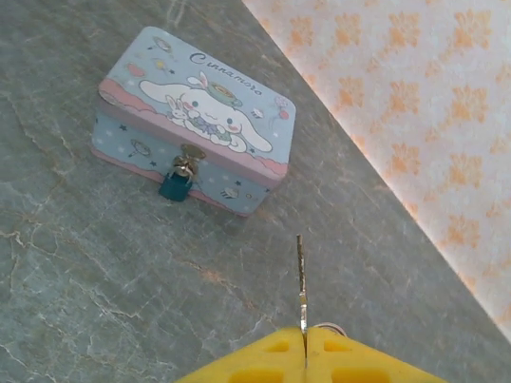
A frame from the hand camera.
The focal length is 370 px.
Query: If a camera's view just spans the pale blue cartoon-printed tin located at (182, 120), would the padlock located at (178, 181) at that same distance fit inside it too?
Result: yes
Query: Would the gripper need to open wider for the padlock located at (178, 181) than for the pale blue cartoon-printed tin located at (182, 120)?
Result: no
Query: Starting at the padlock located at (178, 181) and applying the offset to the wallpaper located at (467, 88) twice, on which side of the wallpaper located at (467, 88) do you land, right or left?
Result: right
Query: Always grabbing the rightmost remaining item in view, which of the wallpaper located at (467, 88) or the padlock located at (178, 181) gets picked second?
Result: the padlock
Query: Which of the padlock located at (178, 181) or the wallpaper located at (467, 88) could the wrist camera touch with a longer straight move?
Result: the wallpaper
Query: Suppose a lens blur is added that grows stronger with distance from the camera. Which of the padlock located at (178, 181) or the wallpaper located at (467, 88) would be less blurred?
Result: the padlock
